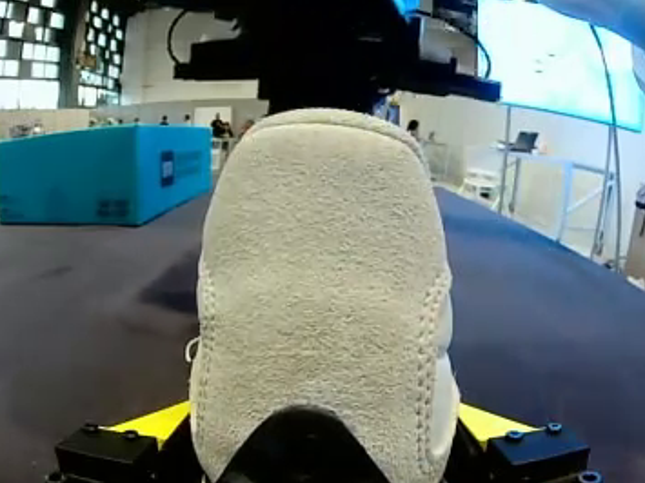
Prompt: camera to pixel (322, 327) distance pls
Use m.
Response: Around 0.079 m

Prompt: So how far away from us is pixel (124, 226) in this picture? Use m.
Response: Around 0.484 m

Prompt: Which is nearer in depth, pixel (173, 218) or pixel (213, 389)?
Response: Pixel (213, 389)

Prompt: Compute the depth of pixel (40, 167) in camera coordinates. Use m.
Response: Around 0.457 m

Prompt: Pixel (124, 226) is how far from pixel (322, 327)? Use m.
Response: Around 0.491 m

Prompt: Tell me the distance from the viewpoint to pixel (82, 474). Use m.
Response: Around 0.061 m

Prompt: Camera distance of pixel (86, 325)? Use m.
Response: Around 0.225 m

